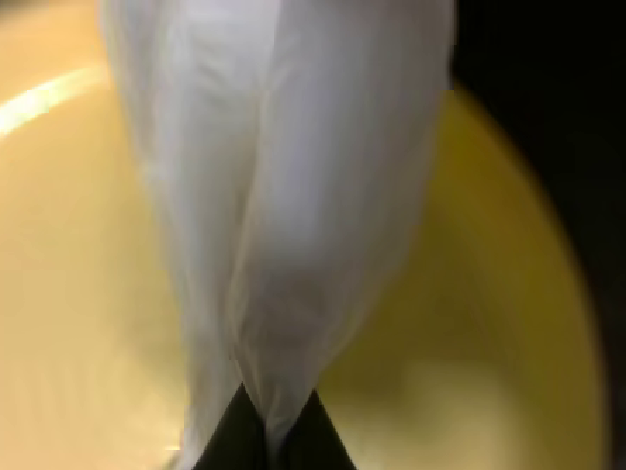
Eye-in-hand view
Question: How close are the fingertips to the yellow plate at (3, 379), distance-wise in m? Answer in JSON.
Answer: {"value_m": 0.08}

